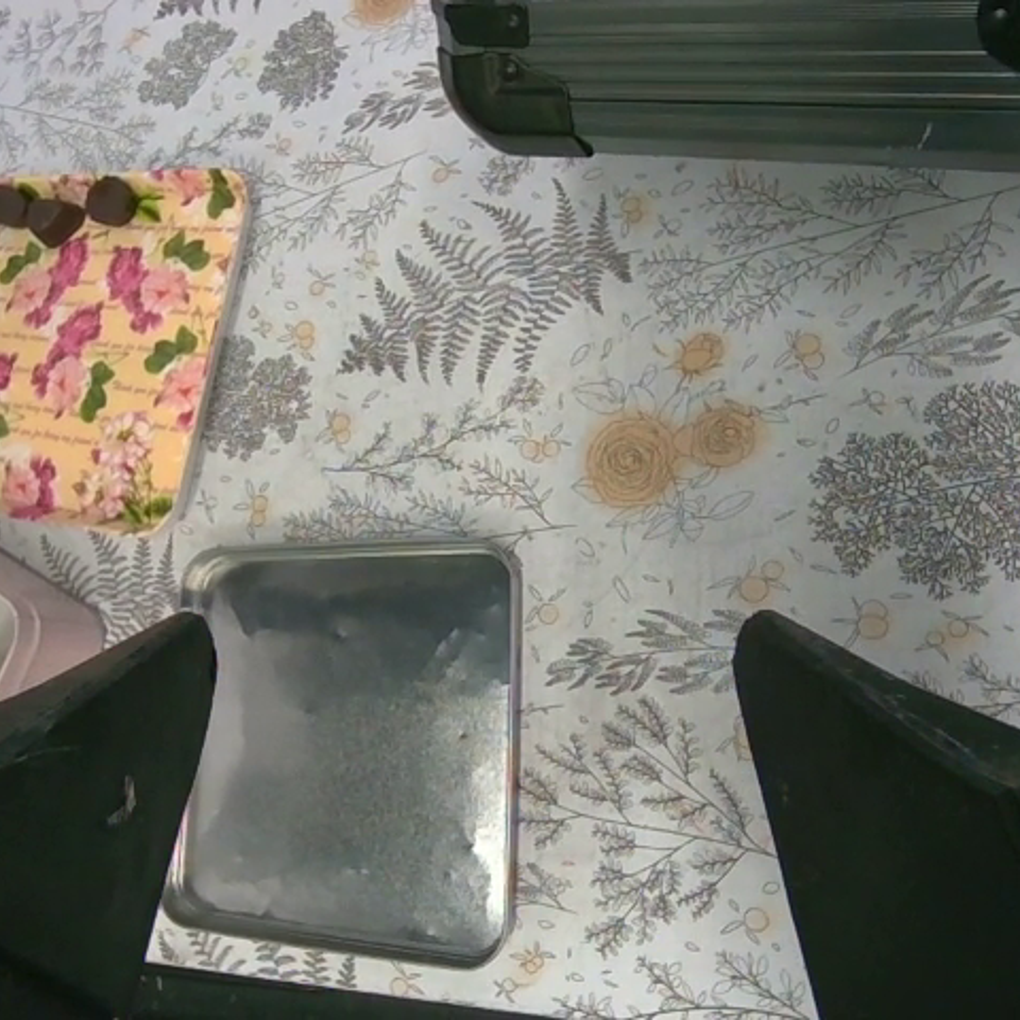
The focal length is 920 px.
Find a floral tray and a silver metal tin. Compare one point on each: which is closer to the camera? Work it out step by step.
Floral tray: at (41, 351), depth ≈ 55.9 cm
Silver metal tin: at (347, 827), depth ≈ 42.9 cm
Compare the depths: 42.9 < 55.9
Closer to the camera: silver metal tin
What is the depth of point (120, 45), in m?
0.593
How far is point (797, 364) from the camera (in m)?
0.390
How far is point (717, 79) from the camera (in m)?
0.246
